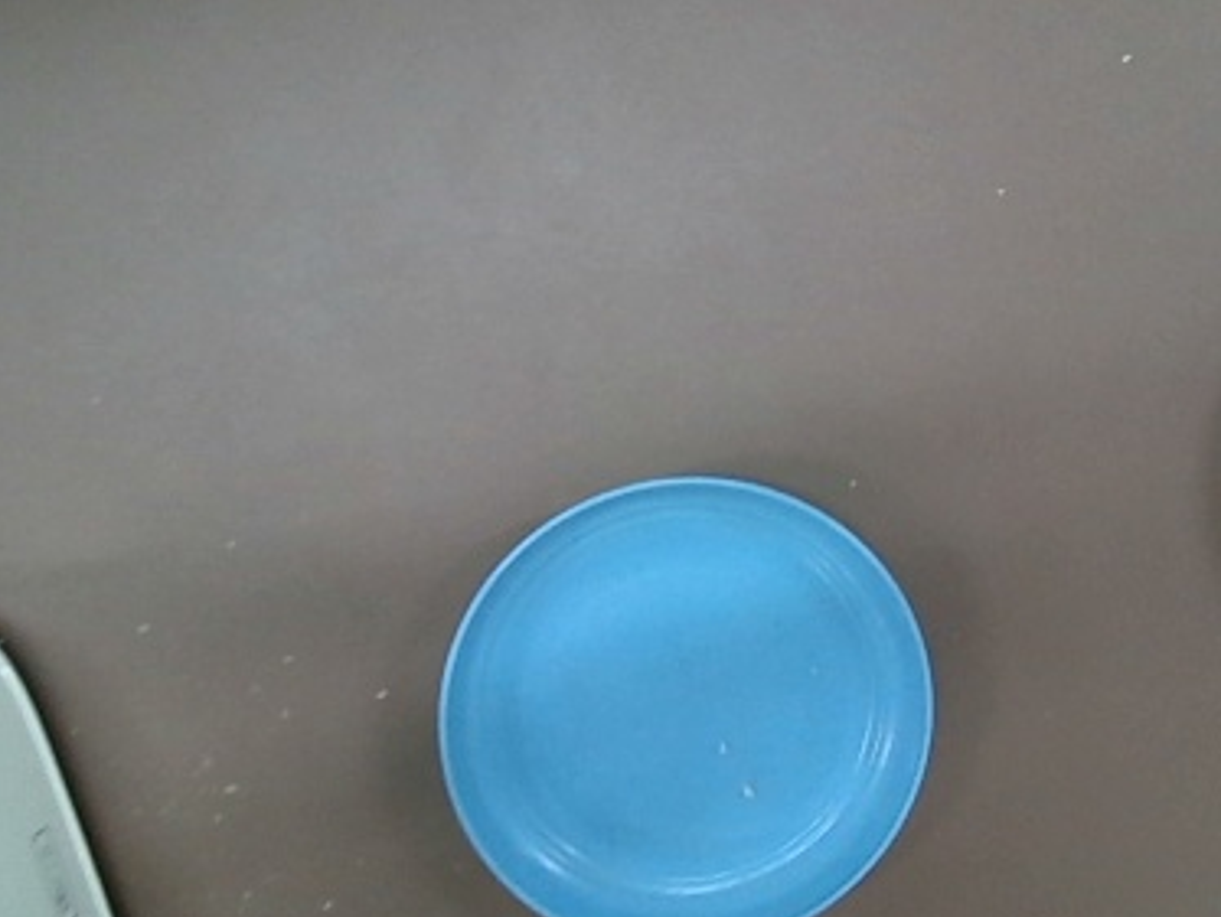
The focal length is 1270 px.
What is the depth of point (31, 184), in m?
0.478
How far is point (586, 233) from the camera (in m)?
0.503
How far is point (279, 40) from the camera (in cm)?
48.2
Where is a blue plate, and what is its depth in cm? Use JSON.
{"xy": [687, 680], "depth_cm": 52.2}
